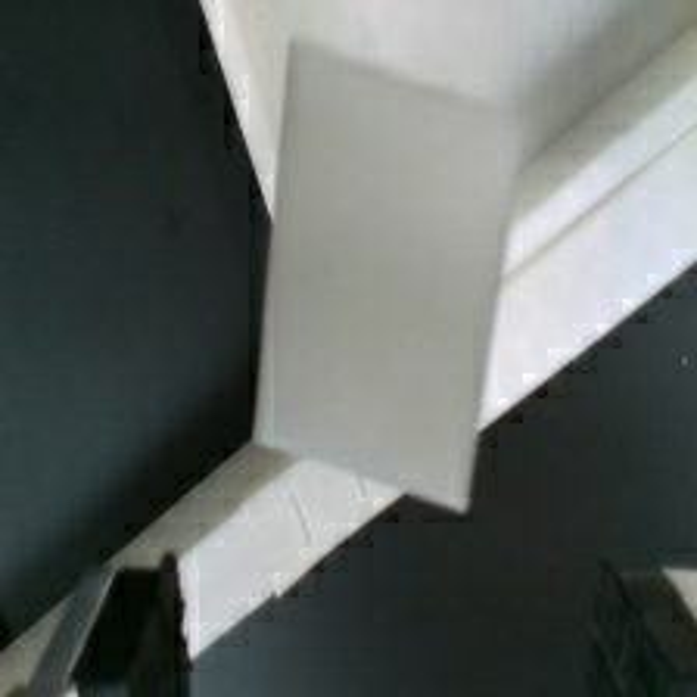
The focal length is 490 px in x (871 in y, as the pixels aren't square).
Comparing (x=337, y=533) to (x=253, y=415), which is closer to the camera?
(x=337, y=533)

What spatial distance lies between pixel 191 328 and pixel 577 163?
127mm

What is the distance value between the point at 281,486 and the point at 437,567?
7.3 cm

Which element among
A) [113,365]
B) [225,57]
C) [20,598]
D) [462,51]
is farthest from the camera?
[20,598]

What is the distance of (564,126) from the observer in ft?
0.51

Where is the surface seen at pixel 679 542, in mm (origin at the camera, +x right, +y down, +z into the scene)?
(127, 44, 191)

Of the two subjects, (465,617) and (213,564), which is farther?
(465,617)

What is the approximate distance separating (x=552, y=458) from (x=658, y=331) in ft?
0.14

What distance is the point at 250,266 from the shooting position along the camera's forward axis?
169 mm

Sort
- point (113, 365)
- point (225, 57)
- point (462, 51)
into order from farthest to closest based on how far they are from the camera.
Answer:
point (113, 365) > point (462, 51) > point (225, 57)

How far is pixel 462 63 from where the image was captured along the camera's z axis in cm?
15.1

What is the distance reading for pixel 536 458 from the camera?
0.18 metres

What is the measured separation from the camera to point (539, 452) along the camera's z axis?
183 mm

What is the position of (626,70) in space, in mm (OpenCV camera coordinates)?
(84, -47, 151)

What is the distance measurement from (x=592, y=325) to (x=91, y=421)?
170 millimetres

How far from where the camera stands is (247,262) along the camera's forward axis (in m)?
0.17

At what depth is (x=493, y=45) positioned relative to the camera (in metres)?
0.15

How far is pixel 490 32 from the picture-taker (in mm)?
149

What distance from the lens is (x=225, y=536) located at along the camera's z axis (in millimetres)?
156

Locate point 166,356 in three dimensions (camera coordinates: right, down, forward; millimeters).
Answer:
(-67, 3, 175)

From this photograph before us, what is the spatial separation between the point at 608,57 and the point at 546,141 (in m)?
0.02

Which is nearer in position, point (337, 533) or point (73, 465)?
point (337, 533)

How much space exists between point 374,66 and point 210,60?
52mm
